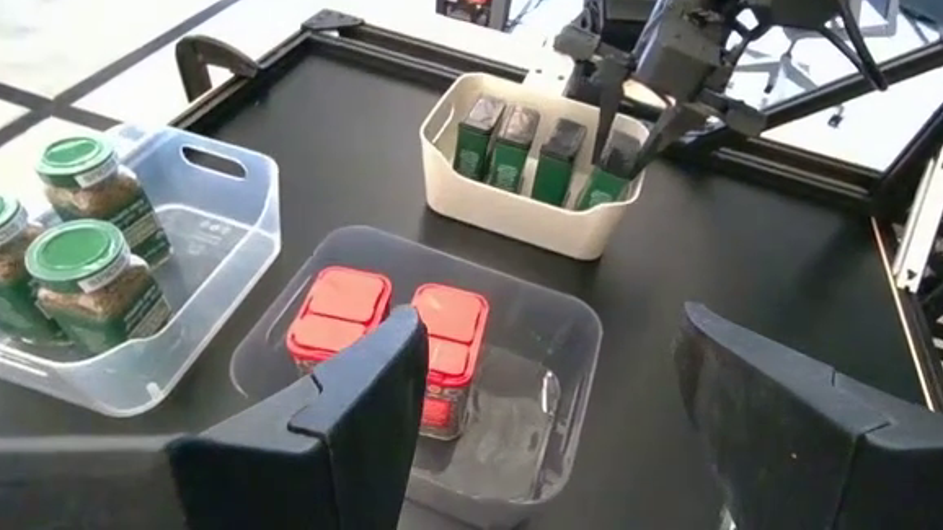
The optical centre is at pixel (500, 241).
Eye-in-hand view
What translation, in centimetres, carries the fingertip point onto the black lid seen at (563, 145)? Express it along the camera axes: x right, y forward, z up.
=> 4.5, 35.9, 10.4
